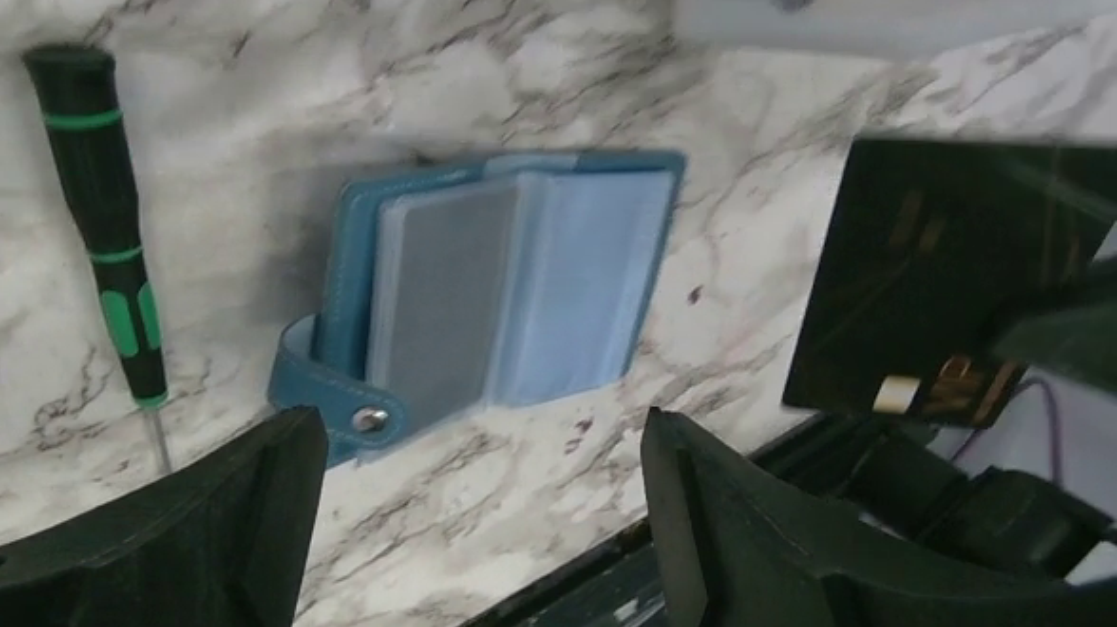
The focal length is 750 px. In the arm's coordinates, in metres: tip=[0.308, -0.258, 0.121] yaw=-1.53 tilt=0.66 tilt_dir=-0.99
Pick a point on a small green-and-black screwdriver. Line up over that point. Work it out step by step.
Small green-and-black screwdriver: at (73, 75)
Where the gripper would land: (328, 273)
Gap right in the picture ≈ -0.048 m
Gap up in the picture ≈ 0.058 m
Picture right, in the arm's axes = (cos(yaw), sin(yaw)) = (cos(-1.53), sin(-1.53)) = (0.041, -0.999)
Picture up, in the arm's axes = (-sin(yaw), cos(yaw)) = (0.999, 0.041)
Move = gap right × picture right + gap up × picture up = -0.048 × (0.041, -0.999) + 0.058 × (0.999, 0.041) = (0.056, 0.050) m
Target = tip + move = (0.308, -0.258) + (0.056, 0.050) = (0.364, -0.208) m
Length of the move = √(0.056² + 0.050²) = 0.075 m
Lined up before the move (within 0.02 m)? 0.075 ≥ 0.02, so no
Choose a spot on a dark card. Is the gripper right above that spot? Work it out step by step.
Dark card: at (950, 232)
Where the gripper would land: (328, 273)
Gap right in the picture ≈ 0.100 m
Gap up in the picture ≈ 0.029 m
Picture right, in the arm's axes = (cos(yaw), sin(yaw)) = (cos(-1.53), sin(-1.53)) = (0.041, -0.999)
Picture up, in the arm's axes = (-sin(yaw), cos(yaw)) = (0.999, 0.041)
Move = gap right × picture right + gap up × picture up = 0.100 × (0.041, -0.999) + 0.029 × (0.999, 0.041) = (0.033, -0.099) m
Target = tip + move = (0.308, -0.258) + (0.033, -0.099) = (0.341, -0.357) m
Length of the move = √(0.033² + (-0.099)²) = 0.104 m
Lined up (within 0.02 m)? 0.104 ≥ 0.02, so no
